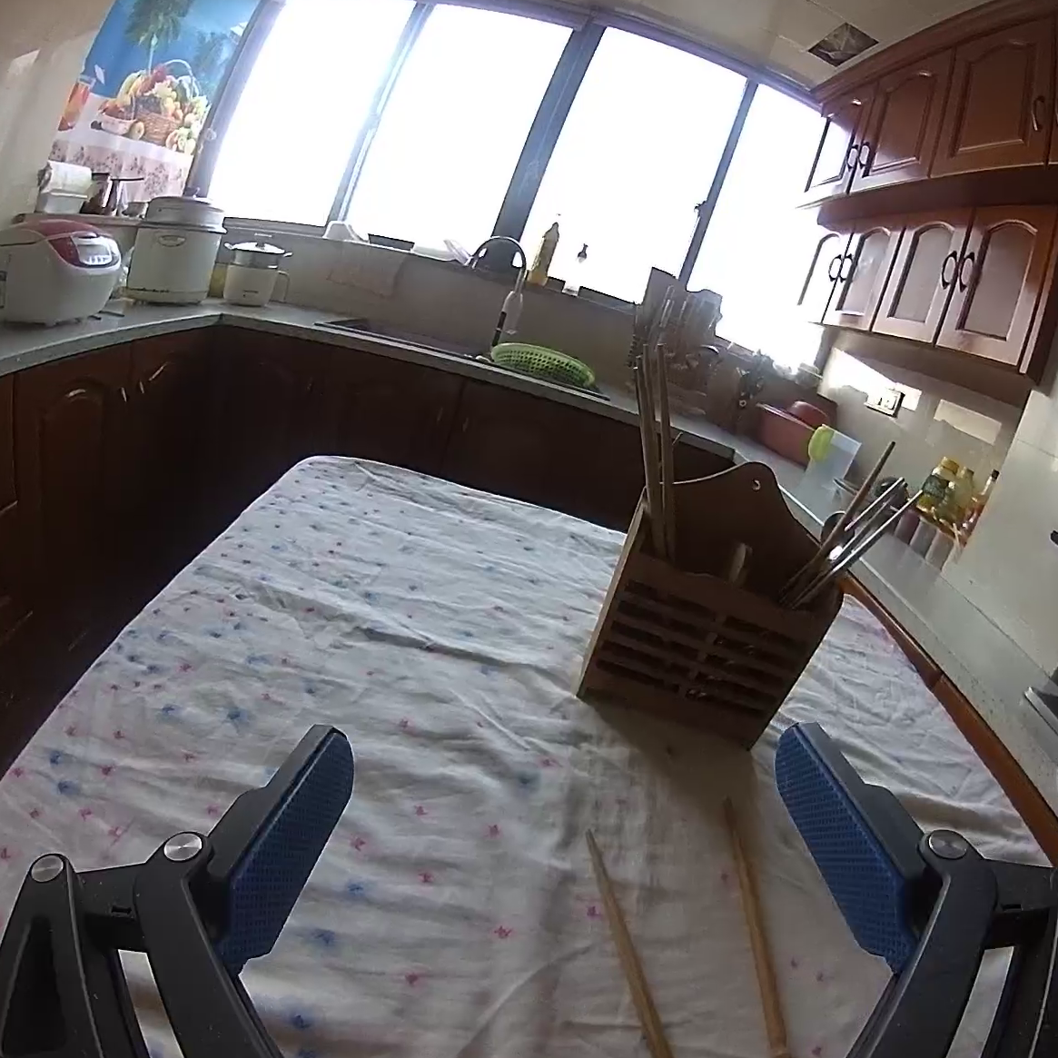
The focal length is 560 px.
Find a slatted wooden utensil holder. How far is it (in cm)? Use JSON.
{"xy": [699, 650], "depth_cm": 36.3}
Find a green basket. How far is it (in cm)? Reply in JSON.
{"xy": [528, 360], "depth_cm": 138.5}
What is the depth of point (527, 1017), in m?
0.174
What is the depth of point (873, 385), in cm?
165.9
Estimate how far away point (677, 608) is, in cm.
35.1
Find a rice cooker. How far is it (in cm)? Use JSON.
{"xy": [180, 232], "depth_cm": 97.9}
